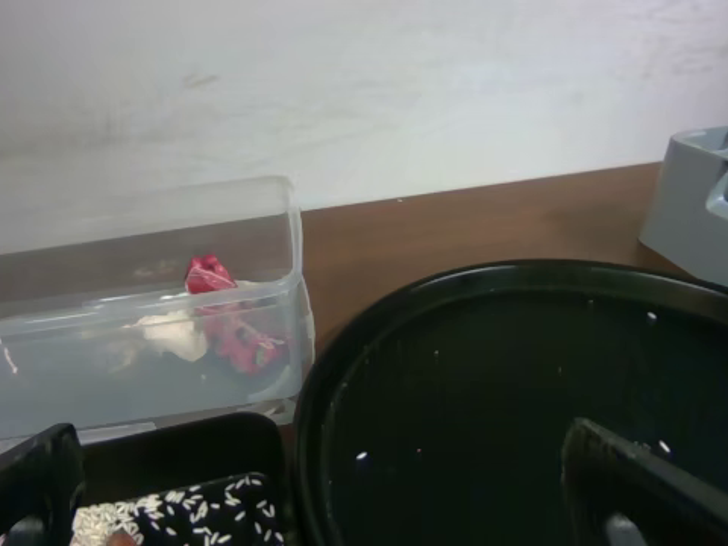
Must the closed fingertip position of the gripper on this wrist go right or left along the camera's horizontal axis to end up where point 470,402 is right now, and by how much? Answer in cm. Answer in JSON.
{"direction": "right", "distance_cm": 7.8}

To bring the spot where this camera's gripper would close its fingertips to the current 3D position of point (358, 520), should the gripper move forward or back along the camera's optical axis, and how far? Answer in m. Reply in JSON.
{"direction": "forward", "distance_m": 0.165}

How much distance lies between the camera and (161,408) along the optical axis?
0.312 meters

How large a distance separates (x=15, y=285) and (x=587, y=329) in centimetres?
50.8

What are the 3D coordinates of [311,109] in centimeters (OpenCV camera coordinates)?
(-6.2, -18.9, 56.9)

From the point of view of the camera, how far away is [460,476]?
0.281 metres

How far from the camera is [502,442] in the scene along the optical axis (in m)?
0.301

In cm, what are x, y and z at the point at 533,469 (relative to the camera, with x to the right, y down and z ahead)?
(9.5, 11.1, 28.4)

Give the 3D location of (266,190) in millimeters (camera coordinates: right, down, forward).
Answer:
(-82, -69, 405)

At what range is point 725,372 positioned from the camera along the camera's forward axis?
344 mm

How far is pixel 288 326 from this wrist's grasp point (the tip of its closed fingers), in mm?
199

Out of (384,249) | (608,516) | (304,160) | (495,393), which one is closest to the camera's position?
(608,516)

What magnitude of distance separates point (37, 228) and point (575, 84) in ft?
2.020

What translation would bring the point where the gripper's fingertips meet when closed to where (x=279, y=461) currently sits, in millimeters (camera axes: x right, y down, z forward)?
(-40, 73, 181)

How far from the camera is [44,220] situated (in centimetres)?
41.9

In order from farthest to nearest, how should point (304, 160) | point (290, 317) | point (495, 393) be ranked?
1. point (304, 160)
2. point (495, 393)
3. point (290, 317)

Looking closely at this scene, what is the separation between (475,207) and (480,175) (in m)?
0.068

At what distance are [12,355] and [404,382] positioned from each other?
9.64 inches

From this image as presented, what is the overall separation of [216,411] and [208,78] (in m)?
0.378

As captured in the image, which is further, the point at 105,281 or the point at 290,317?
the point at 105,281

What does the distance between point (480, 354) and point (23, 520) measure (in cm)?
32.9

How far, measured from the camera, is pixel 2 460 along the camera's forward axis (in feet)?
0.237

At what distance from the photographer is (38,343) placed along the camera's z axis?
0.262 m

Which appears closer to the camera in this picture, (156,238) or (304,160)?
(156,238)

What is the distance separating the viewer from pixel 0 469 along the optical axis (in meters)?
0.069

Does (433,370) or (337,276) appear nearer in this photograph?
(433,370)

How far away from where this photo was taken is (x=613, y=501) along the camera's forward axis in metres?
0.083
